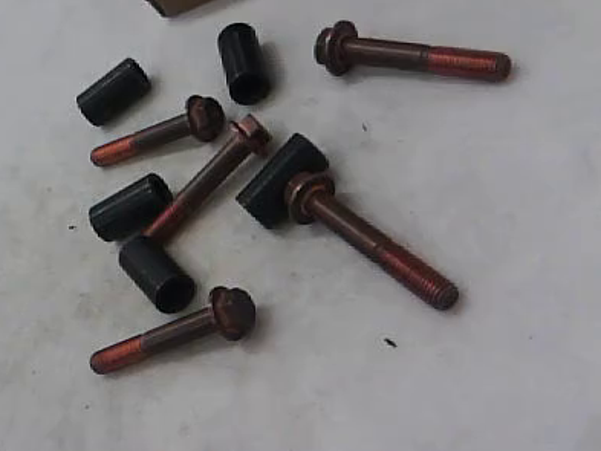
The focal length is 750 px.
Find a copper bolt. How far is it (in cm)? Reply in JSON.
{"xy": [248, 139], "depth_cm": 29.8}
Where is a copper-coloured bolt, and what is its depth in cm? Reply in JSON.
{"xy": [204, 120], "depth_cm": 31.9}
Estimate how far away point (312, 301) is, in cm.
26.2
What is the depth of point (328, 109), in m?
0.298
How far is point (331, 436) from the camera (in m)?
0.236
